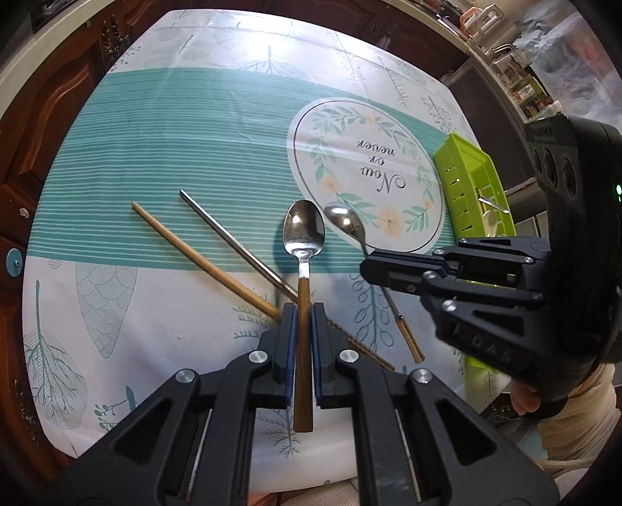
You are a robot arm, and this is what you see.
distant one of the glossy printed tablecloth seen at (163, 148), the green slotted tray seen at (463, 175): green slotted tray
Euclidean the green slotted tray seen at (463, 175)–the glossy printed tablecloth seen at (163, 148) (millimeters): 315
the spot at pixel (245, 103) camera depth (millimeters): 205
3D distance between the wood-handled spoon seen at (304, 249) and the spot at pixel (241, 242) (millimeters): 47
